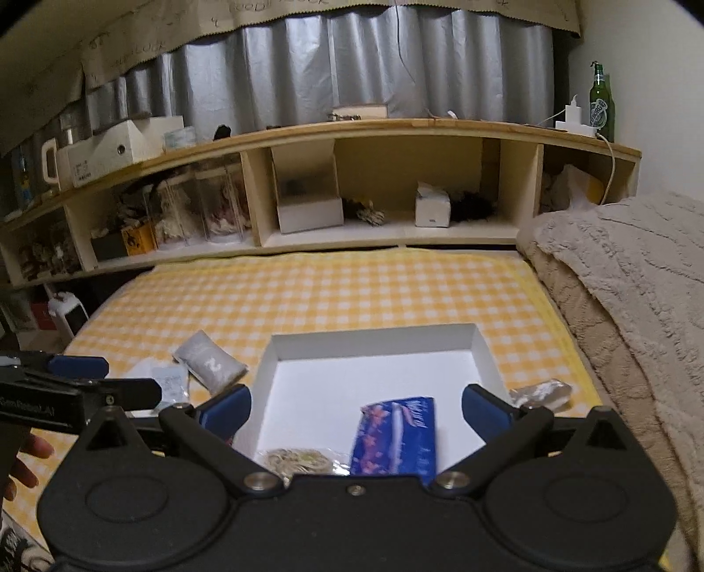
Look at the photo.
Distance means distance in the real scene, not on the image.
Distance from the spot at pixel (162, 104) to the spot at pixel (548, 394)?
=> 131.5 cm.
How much distance separates the camera from the spot at pixel (586, 313)?
=> 46.5 cm.
Find the distance between the spot at pixel (126, 307) and the spot at pixel (539, 51).
=> 141.5 cm.
Can you see whether the spot at pixel (162, 104) or the spot at pixel (126, 307) is farther from the camera?
=> The spot at pixel (162, 104).
Estimate the distance between the camera and the spot at pixel (539, 51).
=> 70.0 cm.
The spot at pixel (165, 392) or the spot at pixel (142, 346), farther from camera?
=> The spot at pixel (142, 346).
